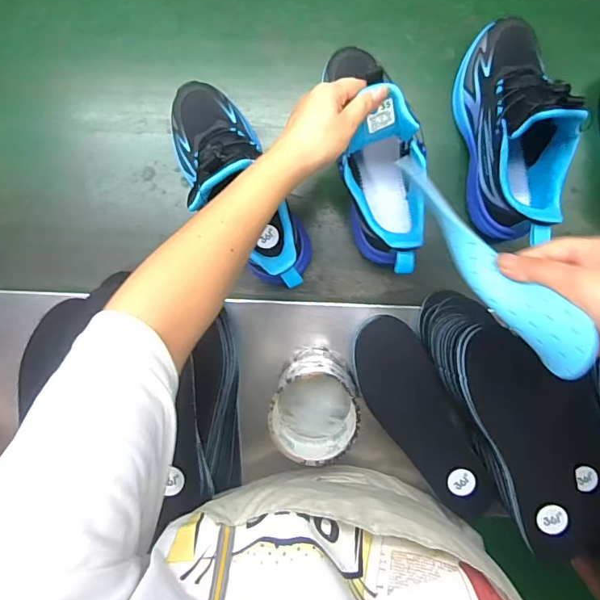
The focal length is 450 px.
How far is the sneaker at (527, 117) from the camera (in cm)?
47.0
